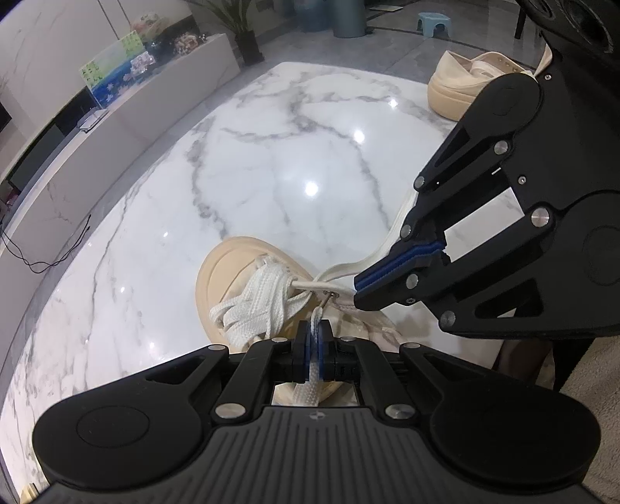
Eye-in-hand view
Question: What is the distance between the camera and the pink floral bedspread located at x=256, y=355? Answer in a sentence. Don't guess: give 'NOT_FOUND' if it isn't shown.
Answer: NOT_FOUND

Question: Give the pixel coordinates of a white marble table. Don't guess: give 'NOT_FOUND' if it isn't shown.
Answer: x=291, y=154

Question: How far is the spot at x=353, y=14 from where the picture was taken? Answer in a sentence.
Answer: From the viewpoint of this photo, the spot at x=353, y=14 is 136.1 cm away.

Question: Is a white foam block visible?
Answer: No.

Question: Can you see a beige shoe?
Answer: Yes.

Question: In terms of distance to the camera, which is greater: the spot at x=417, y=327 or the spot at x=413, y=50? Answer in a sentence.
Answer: Between the spot at x=417, y=327 and the spot at x=413, y=50, the object deeper in the scene is the spot at x=413, y=50.

